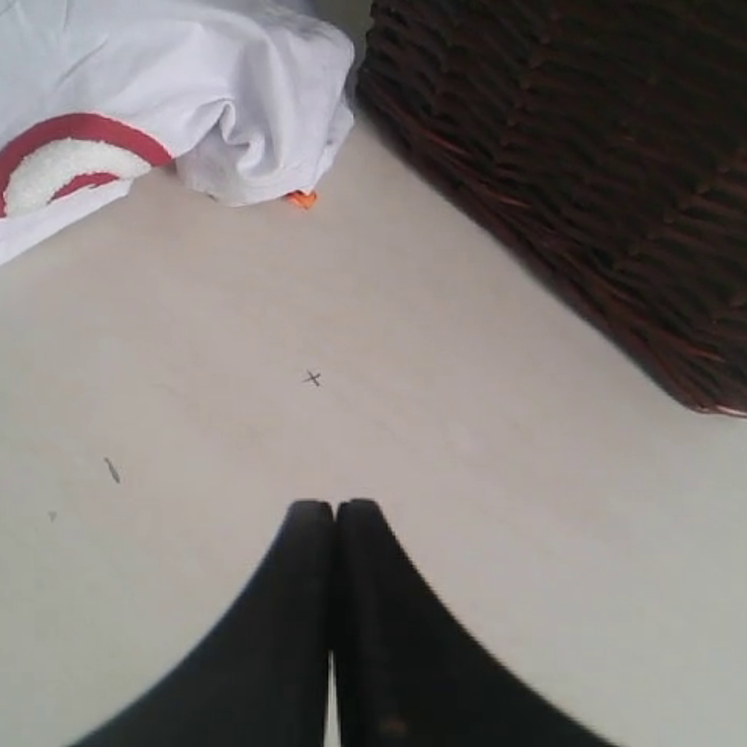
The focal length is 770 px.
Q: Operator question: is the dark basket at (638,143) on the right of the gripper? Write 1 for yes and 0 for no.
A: 1
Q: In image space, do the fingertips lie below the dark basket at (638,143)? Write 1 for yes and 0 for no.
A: 1
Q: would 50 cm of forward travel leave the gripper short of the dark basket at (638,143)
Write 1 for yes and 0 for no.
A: 0
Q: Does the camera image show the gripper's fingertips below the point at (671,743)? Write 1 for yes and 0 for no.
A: 0
